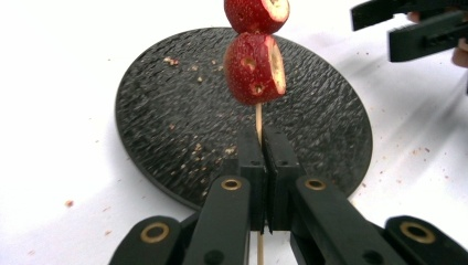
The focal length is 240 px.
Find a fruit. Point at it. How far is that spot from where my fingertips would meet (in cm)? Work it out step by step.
Where the fingertips would meet: pixel (256, 146), depth: about 11.2 cm
Fruit: pixel (255, 16), depth: about 9.3 cm
Forward = object depth - fingertip depth = 9.3 - 11.2 = -1.9 cm
Right of the fingertips: about -0.2 cm
Down from the fingertips: about -5.2 cm
Straight-line distance = sqrt(forward^2 + right^2 + down^2) = sqrt((-1.9)^2 + (-0.2)^2 + (-5.2)^2) = 5.5 cm
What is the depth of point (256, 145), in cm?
9.1
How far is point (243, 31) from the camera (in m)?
0.097
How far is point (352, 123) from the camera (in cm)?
20.6
